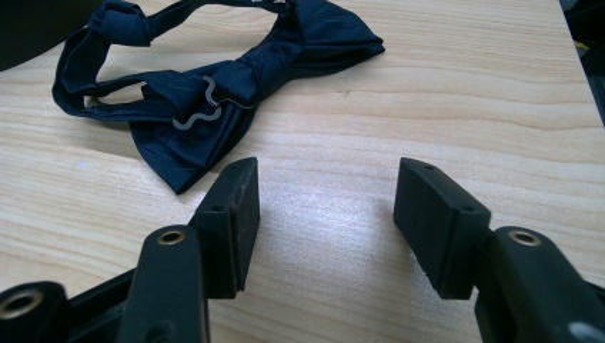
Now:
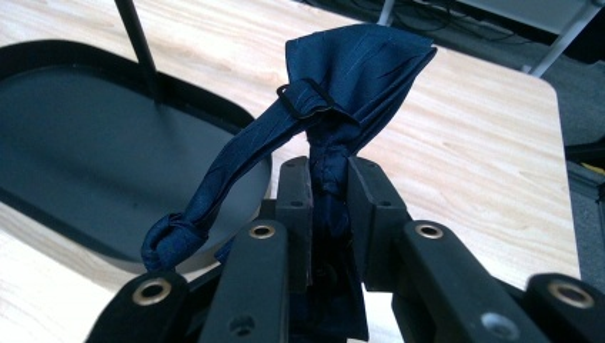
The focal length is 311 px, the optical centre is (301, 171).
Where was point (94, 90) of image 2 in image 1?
out of view
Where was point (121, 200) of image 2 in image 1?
out of view
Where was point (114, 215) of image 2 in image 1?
out of view
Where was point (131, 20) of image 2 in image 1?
out of view
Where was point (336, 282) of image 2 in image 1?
moved
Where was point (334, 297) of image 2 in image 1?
moved
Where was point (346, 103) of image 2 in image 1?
moved
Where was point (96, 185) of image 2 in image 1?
out of view
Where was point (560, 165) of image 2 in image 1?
out of view
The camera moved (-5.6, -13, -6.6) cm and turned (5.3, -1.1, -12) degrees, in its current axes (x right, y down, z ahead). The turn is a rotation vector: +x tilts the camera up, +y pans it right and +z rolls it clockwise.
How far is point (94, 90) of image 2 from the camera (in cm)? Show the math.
Match in image 1: out of view, so can't triangulate
Depth ~ 30.3 cm
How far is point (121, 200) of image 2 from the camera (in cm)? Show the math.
Match in image 1: out of view, so can't triangulate
Depth ~ 24.1 cm
